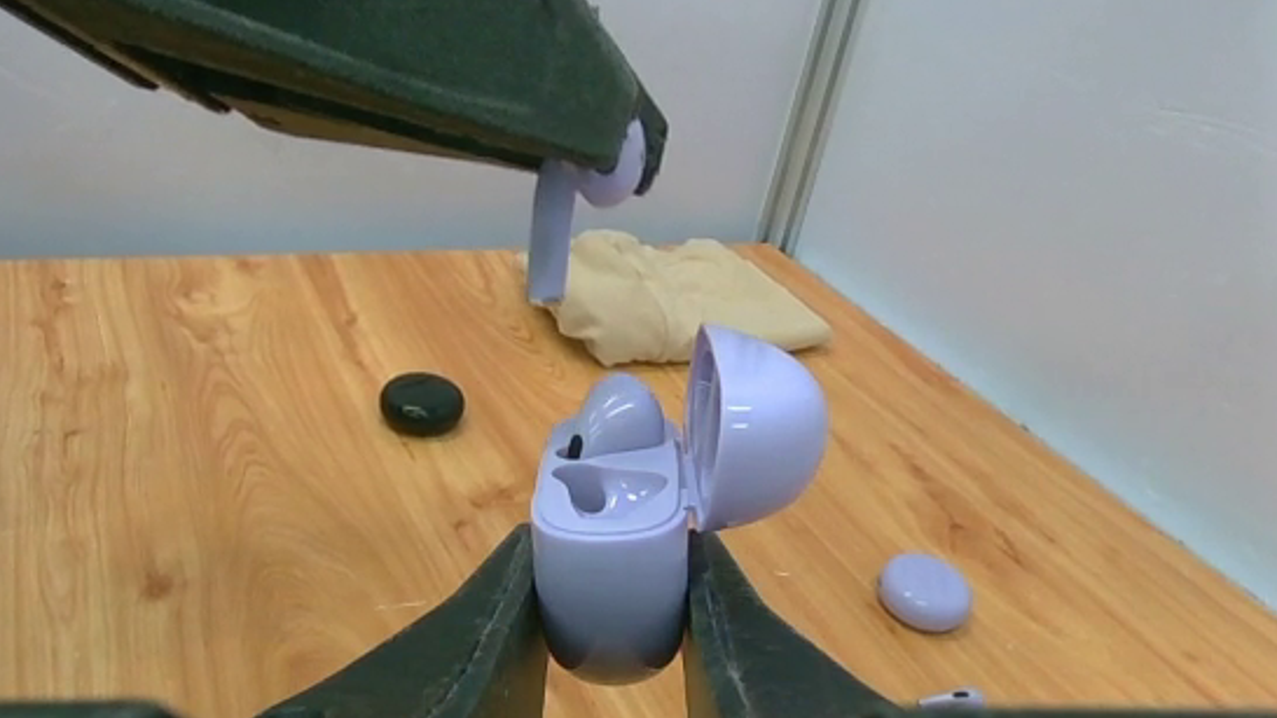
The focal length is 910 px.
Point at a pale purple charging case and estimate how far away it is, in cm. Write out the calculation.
Location: (613, 518)
Endpoints: (546, 628), (770, 344)
Span in pixels = √((770 − 546)² + (628 − 344)²) = 362 px
Real span ≈ 4.8 cm
Distance = focal length × real span / span in pixels = 910 × 4.8 / 362 = 12.1 cm
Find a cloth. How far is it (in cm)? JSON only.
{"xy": [642, 298], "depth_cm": 64.5}
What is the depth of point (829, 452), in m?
0.614
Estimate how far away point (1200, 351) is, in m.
0.609
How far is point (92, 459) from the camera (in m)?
0.458
